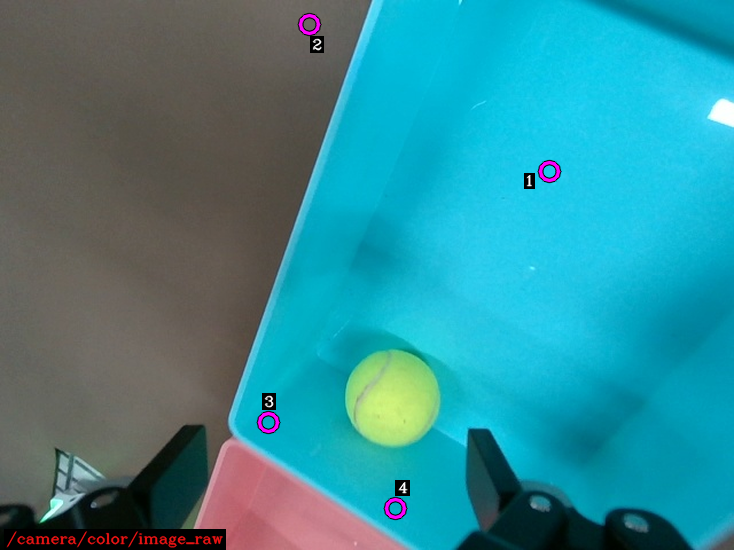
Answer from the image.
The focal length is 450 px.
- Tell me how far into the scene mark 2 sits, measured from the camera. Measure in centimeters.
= 27
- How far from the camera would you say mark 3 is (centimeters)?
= 29
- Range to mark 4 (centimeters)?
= 28
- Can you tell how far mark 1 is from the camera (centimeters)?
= 25
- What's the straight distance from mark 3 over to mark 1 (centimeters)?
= 23
